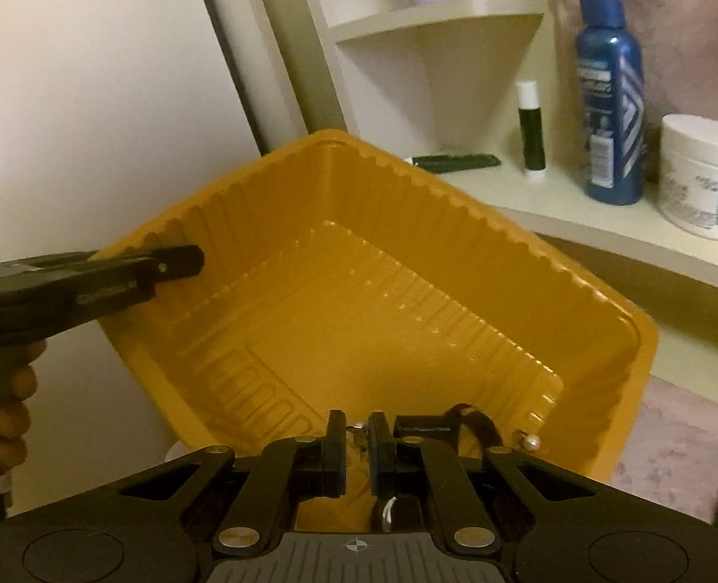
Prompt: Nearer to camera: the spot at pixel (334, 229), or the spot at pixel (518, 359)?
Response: The spot at pixel (518, 359).

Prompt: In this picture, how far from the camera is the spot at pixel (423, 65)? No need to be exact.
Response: Around 314 mm.

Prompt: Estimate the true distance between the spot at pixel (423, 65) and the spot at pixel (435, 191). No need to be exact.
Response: Around 143 mm.

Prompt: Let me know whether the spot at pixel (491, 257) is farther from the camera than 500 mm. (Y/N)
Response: N.

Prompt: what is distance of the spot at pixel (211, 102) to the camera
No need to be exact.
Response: Around 427 mm.

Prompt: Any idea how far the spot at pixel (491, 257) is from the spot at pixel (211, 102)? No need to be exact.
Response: Around 379 mm.

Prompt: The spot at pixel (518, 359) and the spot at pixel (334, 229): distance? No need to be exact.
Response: Around 176 mm.

